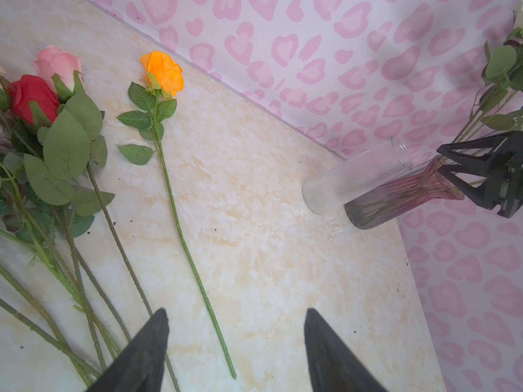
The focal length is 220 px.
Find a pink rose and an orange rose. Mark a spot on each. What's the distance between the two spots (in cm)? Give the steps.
Pink rose: at (58, 61), depth ≈ 27.5 cm
Orange rose: at (165, 79), depth ≈ 37.5 cm
Offset across the image ≈ 10.7 cm
Depth offset = 37.5 - 27.5 = 10.0 cm
Straight-line distance = sqrt(offset across the image^2 + depth offset^2) = sqrt(10.7^2 + 10.0^2) = 14.6 cm
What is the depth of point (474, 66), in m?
0.488
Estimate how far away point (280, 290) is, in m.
0.389
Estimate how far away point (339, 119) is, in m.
0.625
